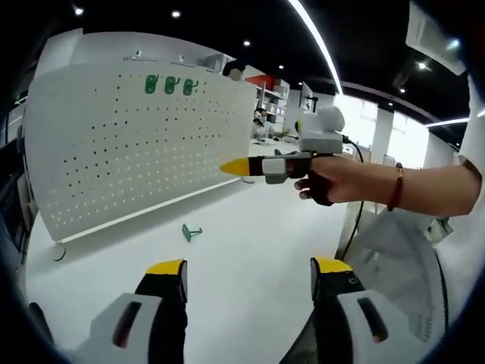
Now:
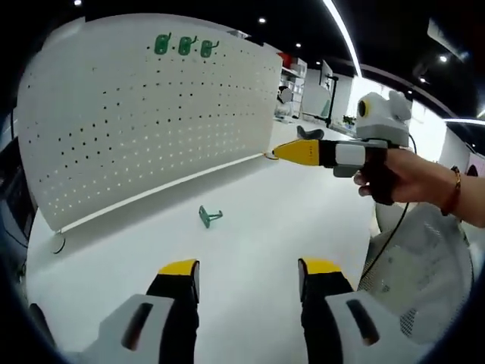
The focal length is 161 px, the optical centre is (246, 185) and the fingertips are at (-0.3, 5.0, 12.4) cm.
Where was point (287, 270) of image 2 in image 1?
[269, 277]
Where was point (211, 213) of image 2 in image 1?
[192, 230]
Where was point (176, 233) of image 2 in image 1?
[164, 246]
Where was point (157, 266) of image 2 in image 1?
[145, 268]
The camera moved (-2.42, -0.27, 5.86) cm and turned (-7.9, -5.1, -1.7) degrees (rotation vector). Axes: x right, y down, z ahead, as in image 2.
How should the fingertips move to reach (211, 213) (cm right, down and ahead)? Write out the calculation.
Match in image 1: (192, 230)
Lens distortion: small
Without the rotation = (192, 230) rotated by (7.9, 5.1, 1.7) degrees = (208, 205)
Parallax in y = 205 − 213 = -8 px, too small to triangulate
Estimated depth ≈ 29.5 cm
Right of the camera ≈ -6.6 cm
Down from the camera ≈ 5.2 cm
Offset = (right, down, depth) − fingertips = (-6.6, 5.2, 29.5) − (-0.3, 5.0, 12.4) = (-6.3, 0.2, 17.1) cm
Between the fingers? no
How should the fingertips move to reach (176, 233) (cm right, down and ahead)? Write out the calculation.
Match in image 1: (164, 246)
Lens distortion: too large to triangulate
Estimated depth ≈ 24.2 cm
Right of the camera ≈ -11.7 cm
Down from the camera ≈ 7.9 cm
Offset = (right, down, depth) − fingertips = (-11.7, 7.9, 24.2) − (-0.3, 5.0, 12.4) = (-11.4, 2.9, 11.8) cm
Between the fingers? no
